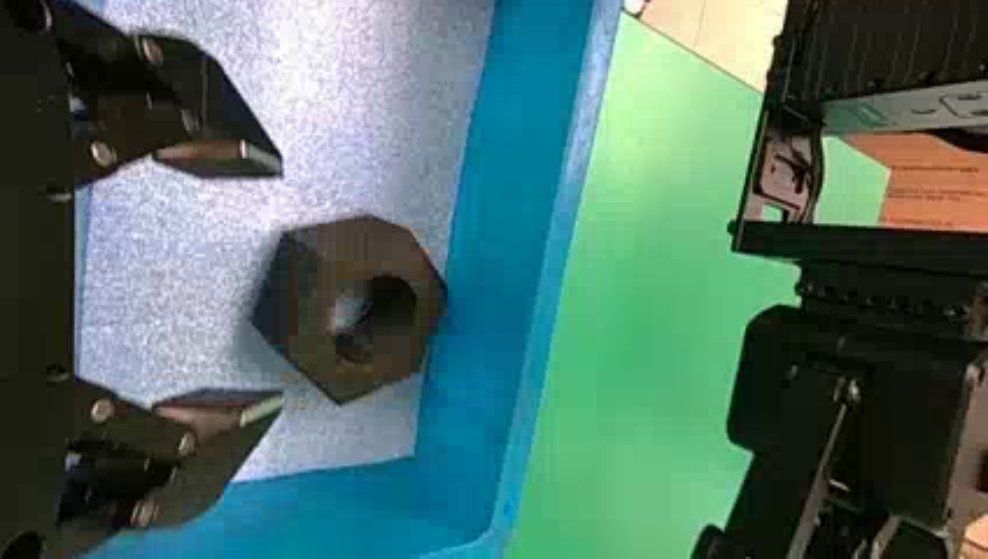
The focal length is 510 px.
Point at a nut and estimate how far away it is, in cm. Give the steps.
Location: (390, 257)
Opposite edges: (286, 233), (421, 369)
Size in the image = √((421 − 286)² + (369 − 233)²) = 192 px
Real size ≈ 11.1 cm
Depth = focal length × real size ÷ size in the image = 510 × 11.1 ÷ 192 = 29.5 cm
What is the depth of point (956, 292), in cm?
11.8
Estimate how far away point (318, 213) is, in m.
0.284
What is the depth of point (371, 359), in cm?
29.0
